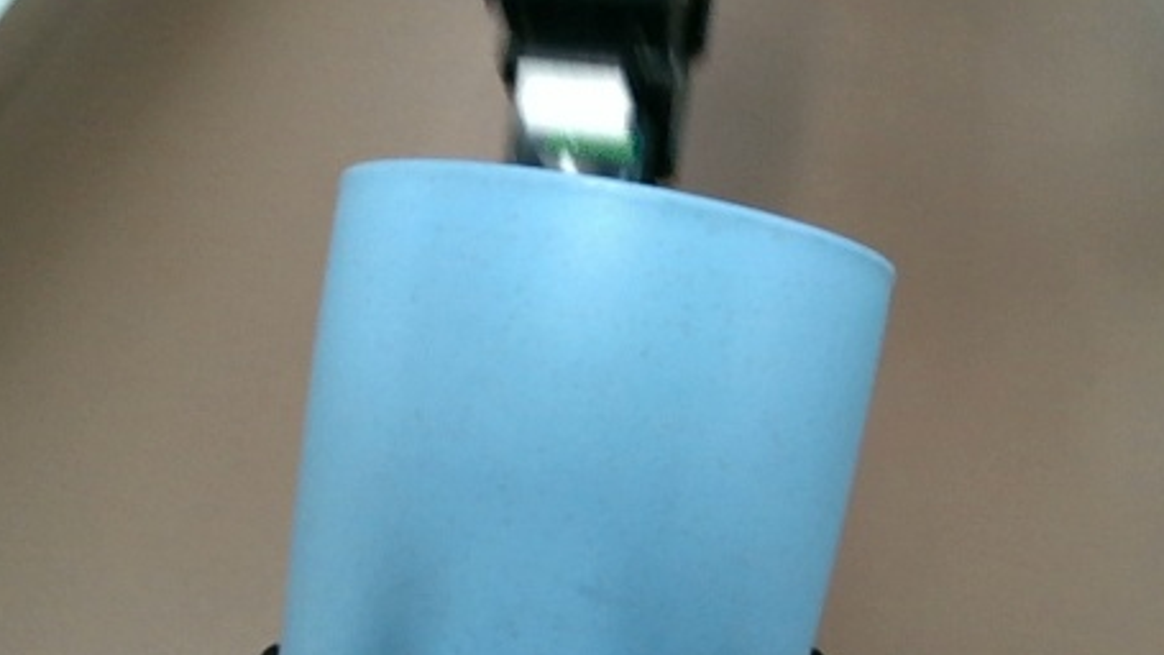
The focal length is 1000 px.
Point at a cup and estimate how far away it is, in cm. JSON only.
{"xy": [589, 400], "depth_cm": 10.0}
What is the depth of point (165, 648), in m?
0.461
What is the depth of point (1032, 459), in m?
0.599
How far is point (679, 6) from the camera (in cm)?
23.0
